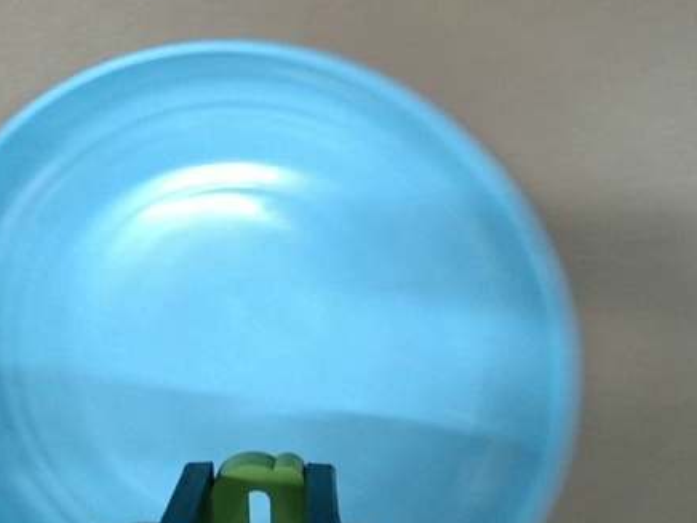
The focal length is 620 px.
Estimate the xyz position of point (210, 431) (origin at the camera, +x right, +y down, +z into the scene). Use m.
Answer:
(-0.047, 0.058, 0.206)

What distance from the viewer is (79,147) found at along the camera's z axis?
0.600 ft

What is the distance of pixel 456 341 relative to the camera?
0.201m

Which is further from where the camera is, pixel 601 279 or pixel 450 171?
pixel 601 279

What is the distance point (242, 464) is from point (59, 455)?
0.096 meters

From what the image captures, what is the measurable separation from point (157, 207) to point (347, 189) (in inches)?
2.40

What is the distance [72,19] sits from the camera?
0.193m

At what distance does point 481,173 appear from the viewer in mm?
178

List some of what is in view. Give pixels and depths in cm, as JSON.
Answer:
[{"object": "lime-green letter", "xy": [234, 512], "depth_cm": 14.5}]

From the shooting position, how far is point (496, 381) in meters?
0.199

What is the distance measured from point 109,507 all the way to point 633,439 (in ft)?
0.594

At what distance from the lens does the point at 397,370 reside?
203mm

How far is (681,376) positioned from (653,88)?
0.301ft

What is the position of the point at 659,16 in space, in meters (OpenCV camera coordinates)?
(0.091, -0.072, 0.193)

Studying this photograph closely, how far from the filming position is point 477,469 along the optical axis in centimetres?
20.3

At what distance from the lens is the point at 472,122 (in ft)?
0.647
